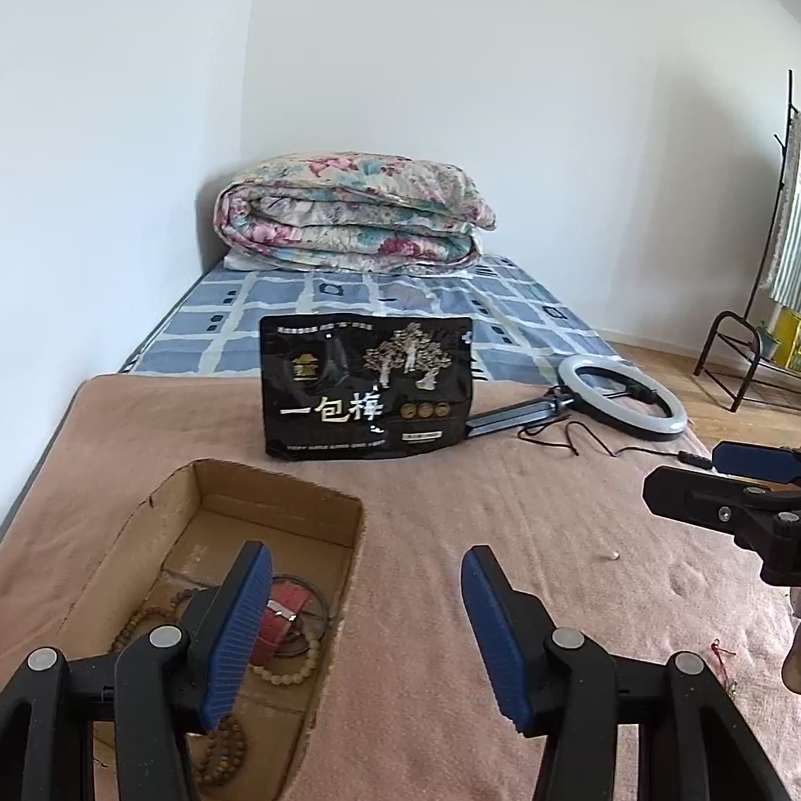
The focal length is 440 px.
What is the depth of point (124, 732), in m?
0.053
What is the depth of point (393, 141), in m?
1.284
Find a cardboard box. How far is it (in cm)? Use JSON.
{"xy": [183, 537], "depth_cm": 36.6}
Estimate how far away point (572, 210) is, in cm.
144.5
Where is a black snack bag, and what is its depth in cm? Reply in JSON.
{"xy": [352, 386], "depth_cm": 46.4}
